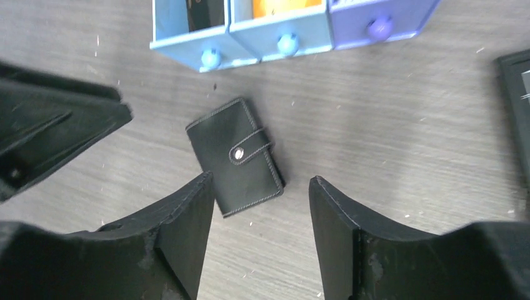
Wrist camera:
In gripper-forward terms, how far away is the wallet at x=230, y=142 from the tips? No need to be exact. Say it as you would aloud.
Nine centimetres

Whether the wallet at x=230, y=142 is to the gripper's right. (Y/N)
N

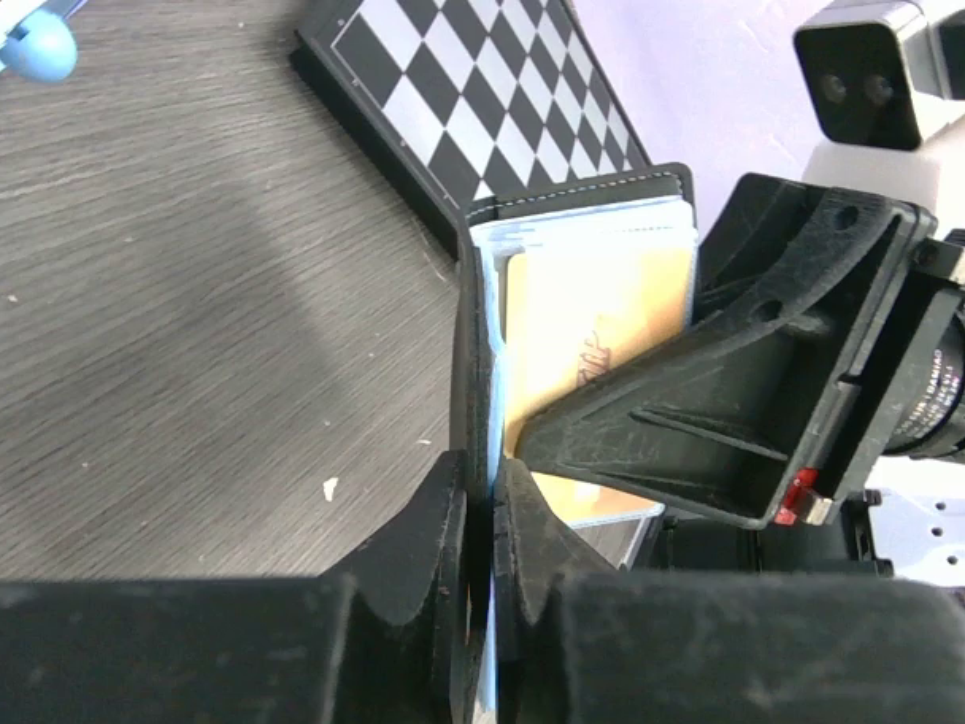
In gripper-forward terms, how far away is the orange-gold credit card from the tips? No need to be exact. Say it as you would aloud.
Five centimetres

Whether the orange-gold credit card is to the gripper's right. (Y/N)
Y

